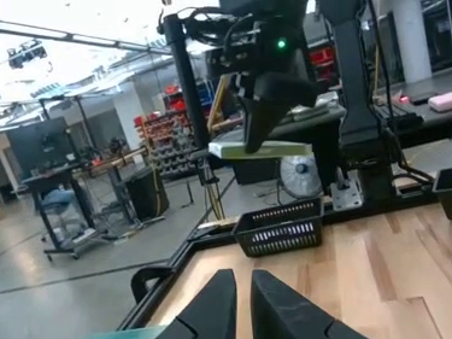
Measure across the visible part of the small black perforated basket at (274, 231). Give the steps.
Actual size ≈ 13.9 cm
Opposite edges: (236, 236), (321, 221)
Size in the image = √((321 − 236)² + (236 − 221)²) = 86 px
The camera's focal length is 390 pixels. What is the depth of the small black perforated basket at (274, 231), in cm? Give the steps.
Depth = focal length × actual size ÷ size in the image = 390 × 13.9 ÷ 86 = 63.0 cm
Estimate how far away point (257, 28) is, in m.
0.441
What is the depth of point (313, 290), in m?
0.504
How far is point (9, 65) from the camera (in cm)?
482.3
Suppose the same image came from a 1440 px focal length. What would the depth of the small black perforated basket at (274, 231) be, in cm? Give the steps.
Depth = focal length × actual size ÷ size in the image = 1440 × 13.9 ÷ 86 = 232.7 cm
